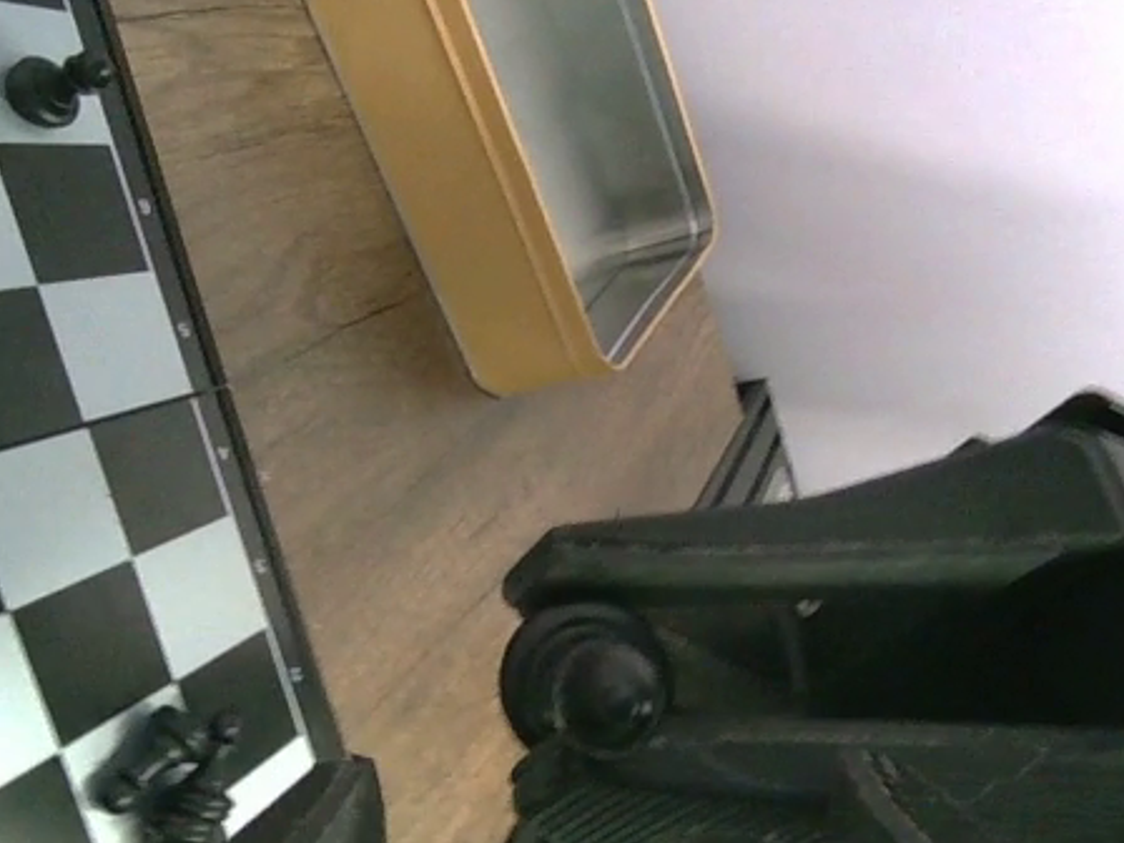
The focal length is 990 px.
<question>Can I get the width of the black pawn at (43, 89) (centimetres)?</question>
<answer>~1.4 cm</answer>
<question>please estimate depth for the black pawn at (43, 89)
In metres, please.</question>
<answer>~0.217 m</answer>
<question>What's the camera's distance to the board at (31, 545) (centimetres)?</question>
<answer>~20.7 cm</answer>
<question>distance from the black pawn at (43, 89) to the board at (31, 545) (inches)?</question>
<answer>~4.0 in</answer>
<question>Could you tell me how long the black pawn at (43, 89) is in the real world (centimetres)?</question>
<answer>~2.1 cm</answer>
